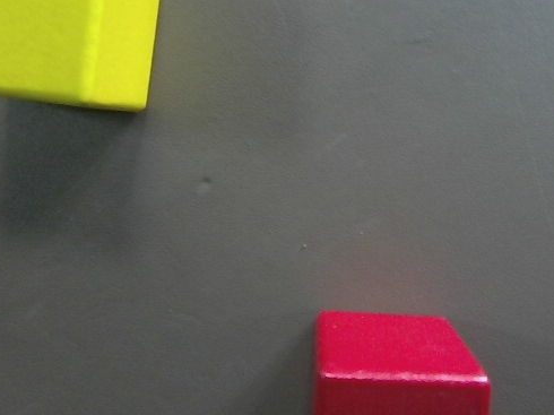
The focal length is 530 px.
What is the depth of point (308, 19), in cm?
19.2
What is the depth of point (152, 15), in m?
0.181
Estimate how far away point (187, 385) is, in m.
0.193
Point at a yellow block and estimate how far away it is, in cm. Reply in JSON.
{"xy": [59, 8], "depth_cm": 13.9}
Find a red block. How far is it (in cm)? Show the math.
Position in the image: (400, 364)
Edges: (316, 362), (478, 362)
Span in pixels = 478 - 316 = 162 px
Real span ≈ 4.9 cm
Depth = focal length * real span / span in pixels = 530 * 4.9 / 162 = 16.0 cm
